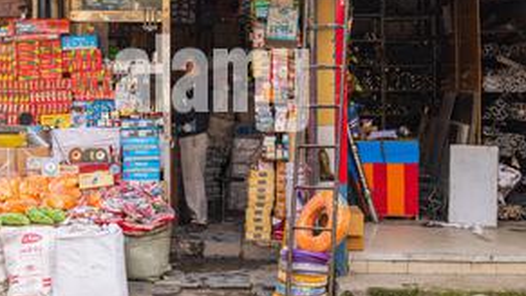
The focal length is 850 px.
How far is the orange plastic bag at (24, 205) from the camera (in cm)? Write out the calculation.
Edges: (6, 204), (39, 204)
Actual size ≈ 32.3 cm
Size in pixels = 39 - 6 = 33 px
Distance = focal length × actual size / size in pixels = 850 × 32.3 / 33 = 832.0 cm
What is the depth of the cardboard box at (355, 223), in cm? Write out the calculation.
Edges: (356, 205), (354, 237)
Actual size ≈ 31.4 cm
Size in pixels = √((356 - 354)² + (237 - 205)²) = 32 px
Distance = focal length × actual size / size in pixels = 850 × 31.4 / 32 = 834.1 cm
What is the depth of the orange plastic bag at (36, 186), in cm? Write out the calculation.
Edges: (19, 186), (48, 186)
Actual size ≈ 30.5 cm
Size in pixels = 48 - 19 = 29 px
Distance = focal length × actual size / size in pixels = 850 × 30.5 / 29 = 894.0 cm
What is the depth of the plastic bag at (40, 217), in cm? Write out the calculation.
Edges: (25, 214), (53, 216)
Actual size ≈ 26.5 cm
Size in pixels = √((53 - 25)² + (216 - 214)²) = 28 px
Distance = focal length × actual size / size in pixels = 850 × 26.5 / 28 = 804.5 cm
